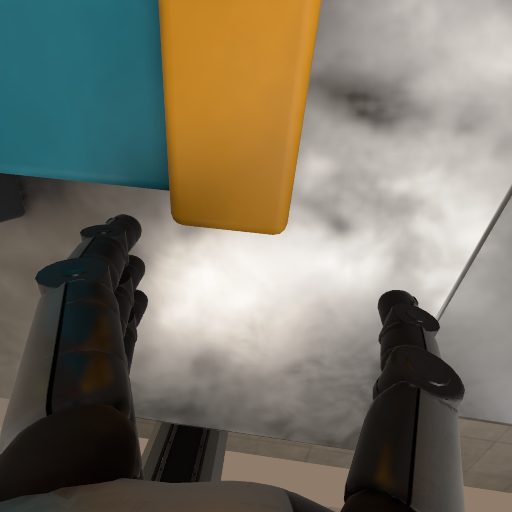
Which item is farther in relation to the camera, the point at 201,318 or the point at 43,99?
the point at 201,318

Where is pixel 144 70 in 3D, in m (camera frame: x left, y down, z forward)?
(0.035, -0.058, 0.074)

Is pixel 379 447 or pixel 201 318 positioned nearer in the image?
pixel 379 447

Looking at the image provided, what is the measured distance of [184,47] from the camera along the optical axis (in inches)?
2.58

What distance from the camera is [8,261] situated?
20.6cm

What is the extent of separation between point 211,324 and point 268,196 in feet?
0.557

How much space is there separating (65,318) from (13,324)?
10.87 inches

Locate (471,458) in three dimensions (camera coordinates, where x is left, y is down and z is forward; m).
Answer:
(-1.572, 1.477, 1.737)

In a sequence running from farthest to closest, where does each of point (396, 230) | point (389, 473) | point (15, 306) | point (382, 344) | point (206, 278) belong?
1. point (15, 306)
2. point (206, 278)
3. point (396, 230)
4. point (382, 344)
5. point (389, 473)

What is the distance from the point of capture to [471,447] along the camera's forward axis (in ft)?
5.525

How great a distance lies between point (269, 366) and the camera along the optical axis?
0.239m

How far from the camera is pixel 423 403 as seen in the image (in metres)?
0.068

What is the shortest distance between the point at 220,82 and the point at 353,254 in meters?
0.152

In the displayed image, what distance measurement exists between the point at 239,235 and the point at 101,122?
0.114 metres

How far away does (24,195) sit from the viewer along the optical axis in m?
0.180

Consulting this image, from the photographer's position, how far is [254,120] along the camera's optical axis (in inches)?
2.82

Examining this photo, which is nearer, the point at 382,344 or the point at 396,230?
the point at 382,344

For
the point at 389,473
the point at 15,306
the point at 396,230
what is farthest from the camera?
the point at 15,306

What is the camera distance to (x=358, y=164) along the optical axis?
157 mm

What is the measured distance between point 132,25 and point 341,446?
1.291ft

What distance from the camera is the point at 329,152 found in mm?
155

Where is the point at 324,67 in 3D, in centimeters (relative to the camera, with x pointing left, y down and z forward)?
(-3.9, -10.9, 13.7)

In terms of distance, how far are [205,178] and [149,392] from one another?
279 mm
